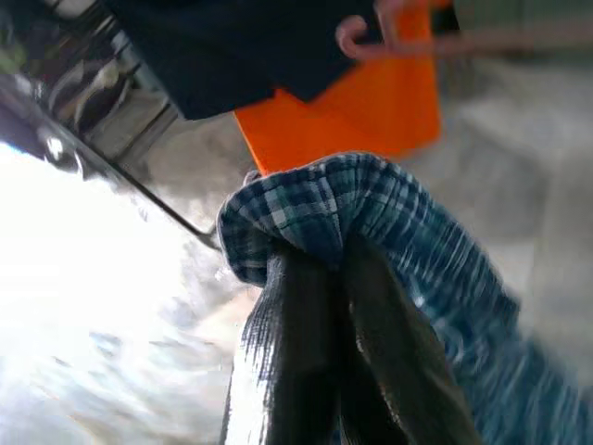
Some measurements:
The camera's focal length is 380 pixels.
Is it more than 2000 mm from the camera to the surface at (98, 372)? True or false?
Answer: false
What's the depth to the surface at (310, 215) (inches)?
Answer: 3.2 in
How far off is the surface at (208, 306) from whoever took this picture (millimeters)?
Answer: 1034 mm
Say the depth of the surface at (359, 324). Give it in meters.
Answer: 0.061 m
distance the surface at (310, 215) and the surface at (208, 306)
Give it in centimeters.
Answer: 101.5 cm
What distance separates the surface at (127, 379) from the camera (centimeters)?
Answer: 101.3 cm
